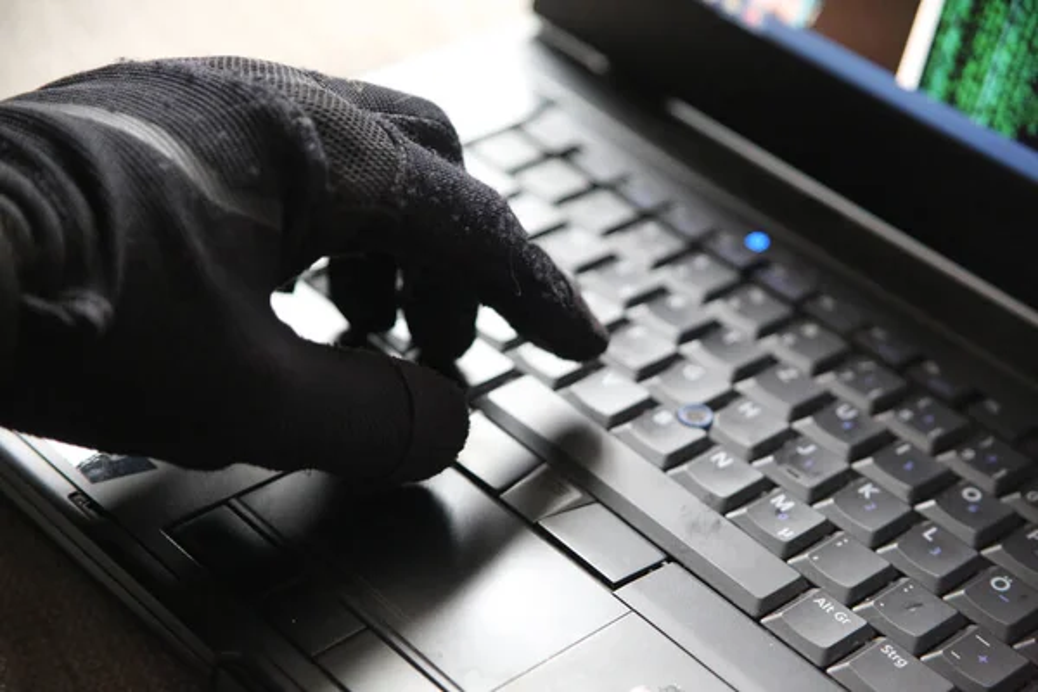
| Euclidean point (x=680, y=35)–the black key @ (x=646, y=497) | 6 inches |
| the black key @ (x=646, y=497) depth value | 20 inches |
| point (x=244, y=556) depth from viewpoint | 19 inches |
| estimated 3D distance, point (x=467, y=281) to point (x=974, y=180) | 5 inches |
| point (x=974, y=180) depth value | 22 inches |
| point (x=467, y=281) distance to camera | 20 inches |
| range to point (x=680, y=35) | 24 inches |
